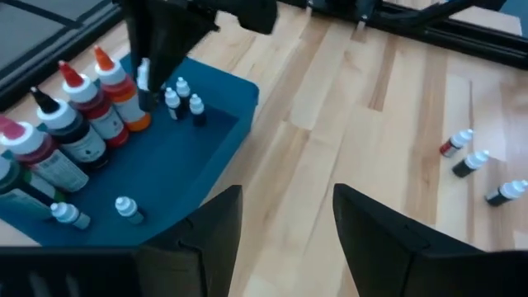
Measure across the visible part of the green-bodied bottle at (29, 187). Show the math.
Physical span ≈ 4.0 cm
Opposite edges: (21, 213), (34, 174)
Span in the image = √((34 - 21)² + (213 - 174)²) = 41 px
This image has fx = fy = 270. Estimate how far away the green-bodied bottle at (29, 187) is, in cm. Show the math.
Depth = focal length × physical span / span in the image = 270 × 4.0 / 41 = 26.3 cm
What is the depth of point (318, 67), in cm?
45.4
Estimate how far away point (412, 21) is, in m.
0.496
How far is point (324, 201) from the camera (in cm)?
32.2
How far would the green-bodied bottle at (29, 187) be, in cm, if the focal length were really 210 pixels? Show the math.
Depth = focal length × physical span / span in the image = 210 × 4.0 / 41 = 20.5 cm
